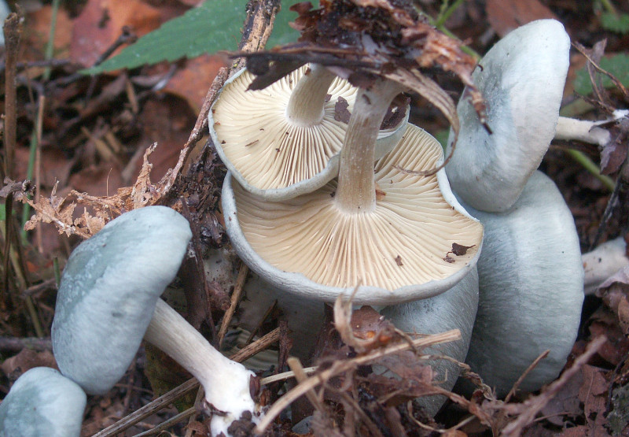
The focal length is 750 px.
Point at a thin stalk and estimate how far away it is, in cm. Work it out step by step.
Position in the image: (362, 146)
Edges: (348, 211), (378, 79)
Span in pixels = √((378 - 348)² + (211 - 79)²) = 135 px
Physical span ≈ 2.9 cm
Distance from the camera = focal length × physical span / span in pixels = 750 × 2.9 / 135 = 16.1 cm
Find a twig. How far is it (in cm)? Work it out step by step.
Position in the image: (233, 302)
Edges: (218, 346), (246, 264)
Span in pixels = √((246 - 218)² + (346 - 264)²) = 87 px
Physical span ≈ 2.1 cm
Distance from the camera = focal length × physical span / span in pixels = 750 × 2.1 / 87 = 18.1 cm
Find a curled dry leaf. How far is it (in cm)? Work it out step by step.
Position in the image: (88, 203)
Edges: (0, 195), (167, 190)
Span in pixels = √((167 - 0)² + (195 - 190)²) = 167 px
Physical span ≈ 4.0 cm
Distance from the camera = focal length × physical span / span in pixels = 750 × 4.0 / 167 = 18.0 cm
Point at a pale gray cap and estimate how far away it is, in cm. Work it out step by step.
Position in the image: (527, 290)
Edges: (505, 394), (542, 173)
Span in pixels = √((542 - 505)² + (394 - 173)²) = 224 px
Physical span ≈ 5.6 cm
Distance from the camera = focal length × physical span / span in pixels = 750 × 5.6 / 224 = 18.8 cm
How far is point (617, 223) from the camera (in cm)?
22.1
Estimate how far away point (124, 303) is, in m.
0.143
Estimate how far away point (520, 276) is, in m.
0.186
